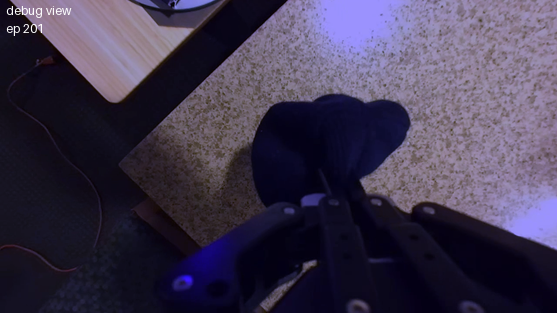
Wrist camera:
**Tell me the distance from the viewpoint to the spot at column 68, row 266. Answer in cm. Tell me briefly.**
Somewhere near 142.1 centimetres.

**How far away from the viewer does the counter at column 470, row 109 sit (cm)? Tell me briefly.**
About 44.8 centimetres.

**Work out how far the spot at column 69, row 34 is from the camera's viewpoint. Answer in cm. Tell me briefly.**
The spot at column 69, row 34 sits about 44.8 centimetres away.

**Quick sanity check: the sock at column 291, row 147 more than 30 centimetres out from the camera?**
nope

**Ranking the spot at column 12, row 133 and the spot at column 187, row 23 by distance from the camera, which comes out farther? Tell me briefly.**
That's the spot at column 12, row 133.

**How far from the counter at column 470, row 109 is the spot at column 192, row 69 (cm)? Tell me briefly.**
roughly 105.5 centimetres

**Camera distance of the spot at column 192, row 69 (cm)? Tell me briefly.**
It's about 125.9 centimetres away.

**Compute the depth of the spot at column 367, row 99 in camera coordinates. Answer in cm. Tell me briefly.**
Depth: 44.7 centimetres.

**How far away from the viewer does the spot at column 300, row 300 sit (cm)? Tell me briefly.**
About 8.1 centimetres from the camera.

